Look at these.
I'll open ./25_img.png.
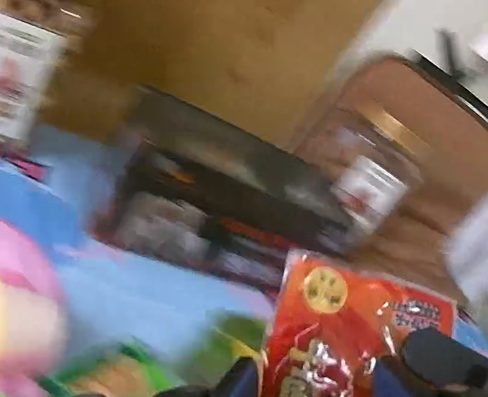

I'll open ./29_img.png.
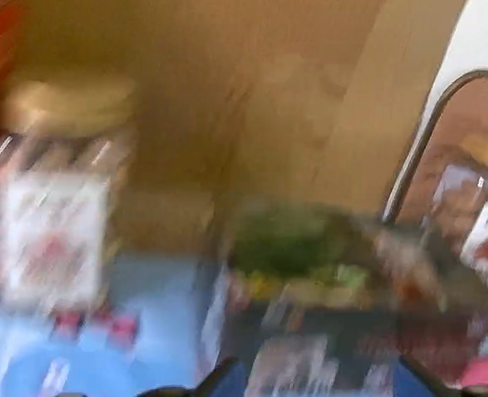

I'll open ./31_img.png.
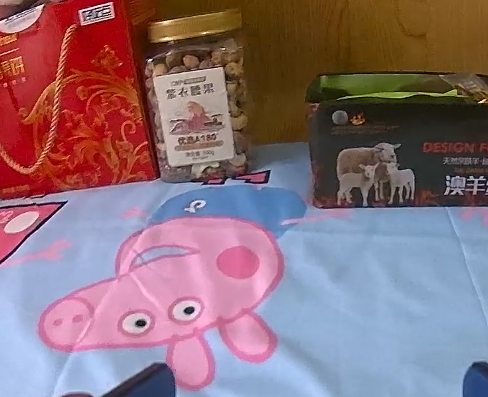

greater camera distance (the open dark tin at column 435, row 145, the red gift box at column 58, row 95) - the red gift box
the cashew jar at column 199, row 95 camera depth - 38.2 centimeters
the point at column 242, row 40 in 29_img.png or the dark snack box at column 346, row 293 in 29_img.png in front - the dark snack box at column 346, row 293 in 29_img.png
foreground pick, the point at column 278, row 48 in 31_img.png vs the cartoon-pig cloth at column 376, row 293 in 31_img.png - the cartoon-pig cloth at column 376, row 293 in 31_img.png
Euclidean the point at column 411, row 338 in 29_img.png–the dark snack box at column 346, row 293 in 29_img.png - 6.0 centimeters
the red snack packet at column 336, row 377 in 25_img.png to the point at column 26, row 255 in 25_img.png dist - 19.8 centimeters
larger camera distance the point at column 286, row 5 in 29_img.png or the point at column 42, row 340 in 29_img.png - the point at column 286, row 5 in 29_img.png
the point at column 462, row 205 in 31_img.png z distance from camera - 31.3 centimeters
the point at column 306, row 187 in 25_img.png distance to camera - 38.7 centimeters
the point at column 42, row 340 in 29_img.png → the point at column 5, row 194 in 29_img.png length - 9.4 centimeters
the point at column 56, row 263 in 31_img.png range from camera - 32.5 centimeters
